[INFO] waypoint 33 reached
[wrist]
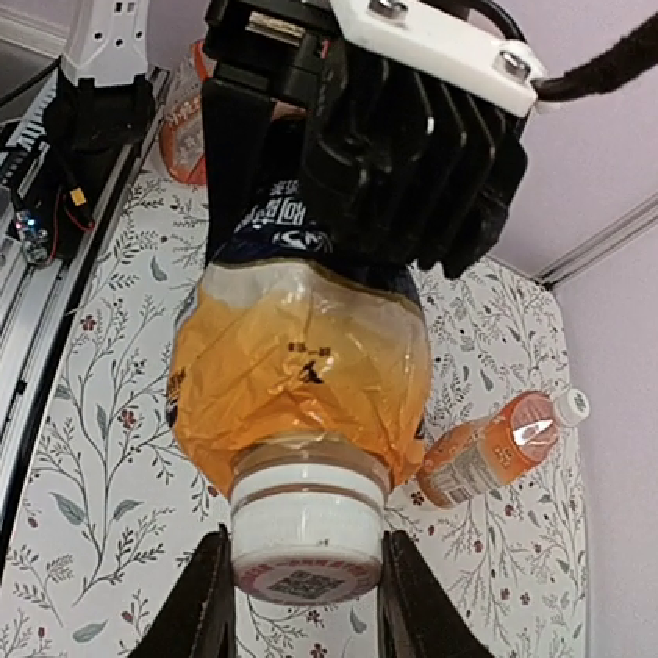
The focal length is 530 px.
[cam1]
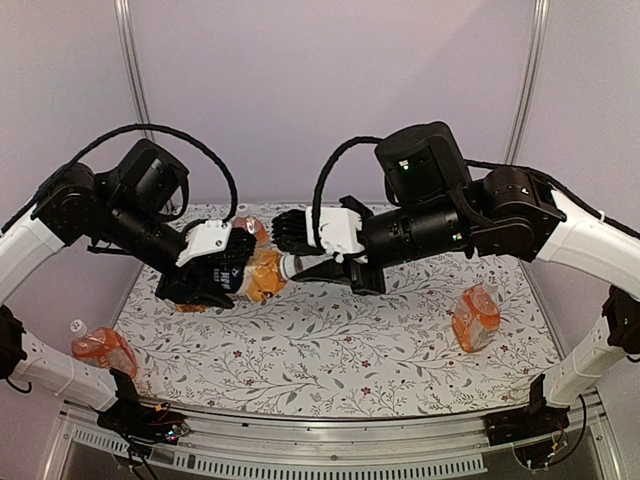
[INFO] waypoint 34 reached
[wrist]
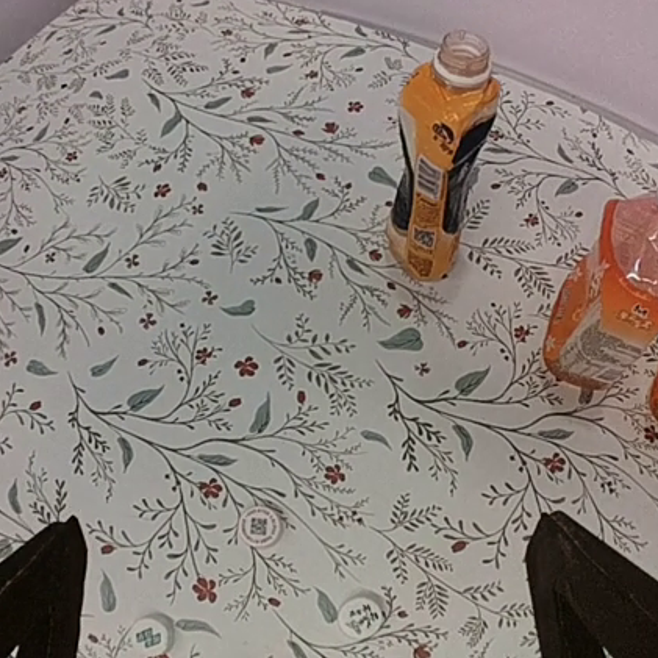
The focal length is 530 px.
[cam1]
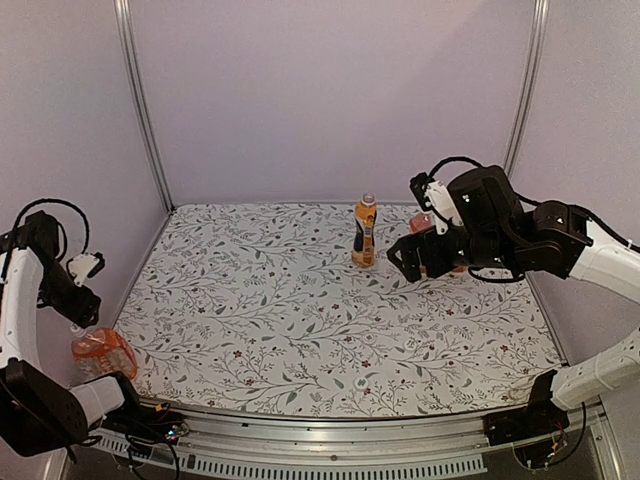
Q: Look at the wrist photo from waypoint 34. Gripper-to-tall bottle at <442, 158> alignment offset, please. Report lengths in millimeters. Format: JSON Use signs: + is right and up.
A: {"right_mm": 79, "up_mm": 28}
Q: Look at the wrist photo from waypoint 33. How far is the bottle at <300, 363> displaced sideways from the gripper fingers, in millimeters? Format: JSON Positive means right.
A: {"right_mm": -1}
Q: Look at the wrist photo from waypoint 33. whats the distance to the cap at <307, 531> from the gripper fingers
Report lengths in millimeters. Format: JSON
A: {"estimate_mm": 15}
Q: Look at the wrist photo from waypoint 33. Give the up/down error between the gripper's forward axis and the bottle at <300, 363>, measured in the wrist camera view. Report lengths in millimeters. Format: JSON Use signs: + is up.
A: {"up_mm": 31}
